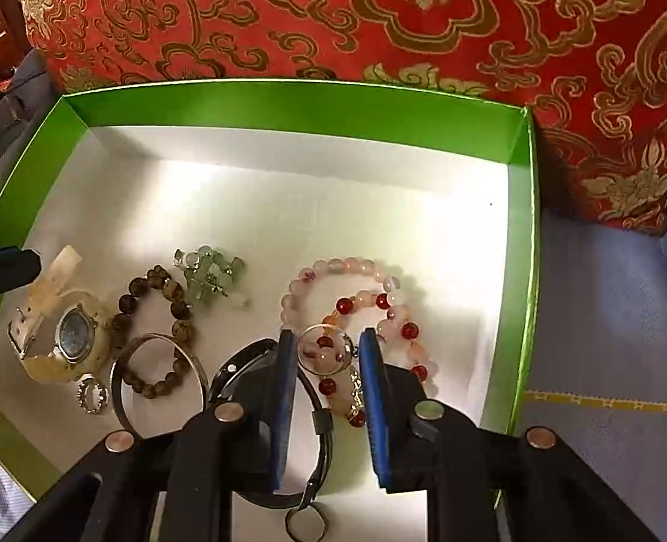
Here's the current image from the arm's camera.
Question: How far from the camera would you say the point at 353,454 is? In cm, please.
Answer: approx. 15 cm

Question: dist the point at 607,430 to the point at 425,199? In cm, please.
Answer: approx. 15 cm

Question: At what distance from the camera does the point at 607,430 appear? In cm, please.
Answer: approx. 13 cm

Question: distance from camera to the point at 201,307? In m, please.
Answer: approx. 0.19 m

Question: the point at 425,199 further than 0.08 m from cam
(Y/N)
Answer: Y

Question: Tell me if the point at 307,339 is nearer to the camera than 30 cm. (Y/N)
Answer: Y

